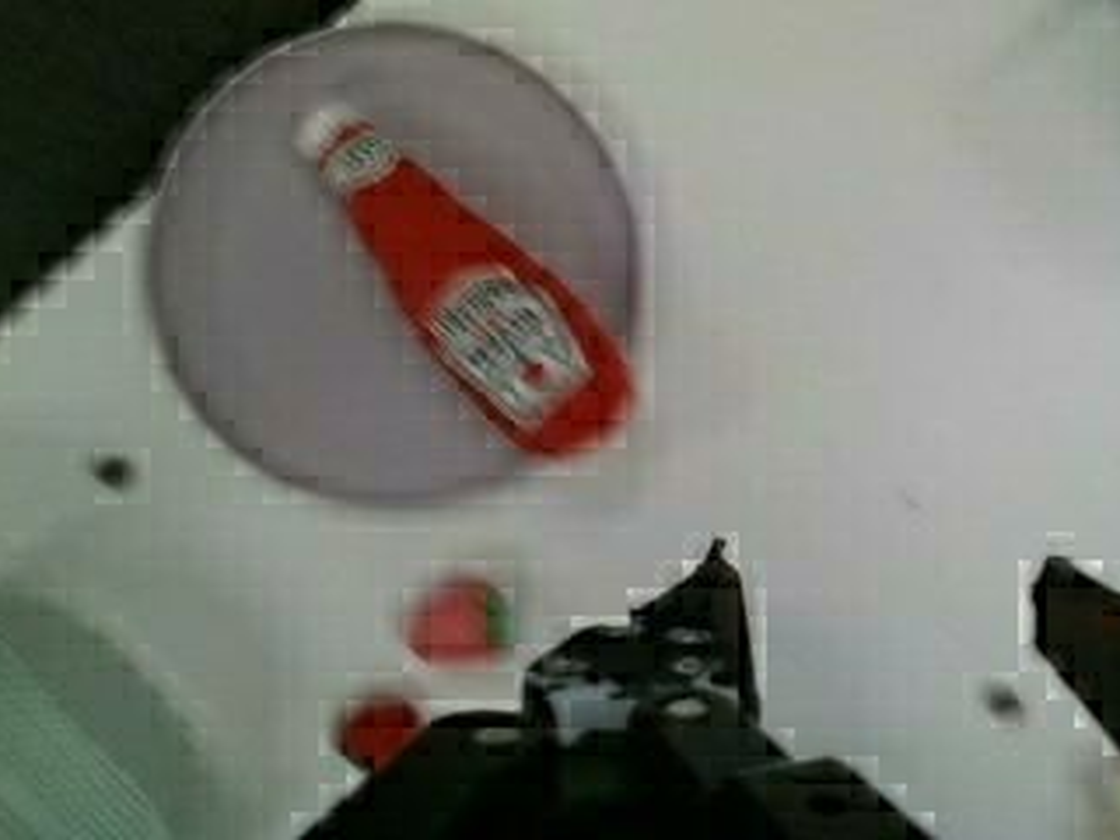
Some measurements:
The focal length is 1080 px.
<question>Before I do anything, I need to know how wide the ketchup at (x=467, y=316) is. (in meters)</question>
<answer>about 0.061 meters</answer>
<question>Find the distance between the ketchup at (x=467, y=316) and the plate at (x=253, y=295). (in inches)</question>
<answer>about 4.3 inches</answer>
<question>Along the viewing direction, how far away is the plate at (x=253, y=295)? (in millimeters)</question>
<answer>about 534 millimeters</answer>
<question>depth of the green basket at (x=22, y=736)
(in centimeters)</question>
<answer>about 54.9 centimeters</answer>
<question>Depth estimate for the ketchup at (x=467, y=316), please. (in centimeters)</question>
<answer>about 51.9 centimeters</answer>
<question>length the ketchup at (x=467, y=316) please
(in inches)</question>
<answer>about 8.4 inches</answer>
